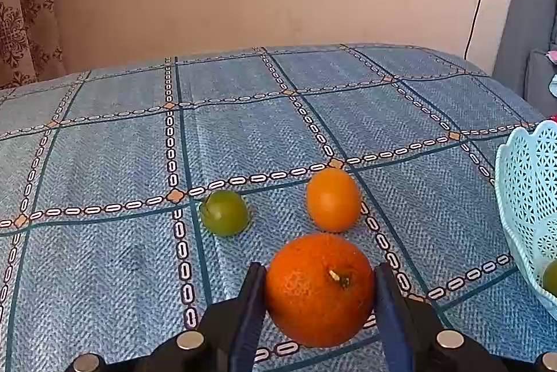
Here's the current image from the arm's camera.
If you covered the left half of this photo with your hand, would most of the blue checked cloth located at (44, 234) still be visible?
no
If this photo were flipped top-to-bottom, would the green fruit located at (223, 211) appear to the left or right of the small round fruit located at (332, 193)?
left
If I poke the blue checked cloth located at (44, 234) on its left side, will it slide toward the centre of the photo?
yes
To separate the green fruit located at (223, 211) from the small round fruit located at (332, 193) by inserting the gripper between them, on which side of the green fruit located at (223, 211) does it enter in the image, right or left?
right
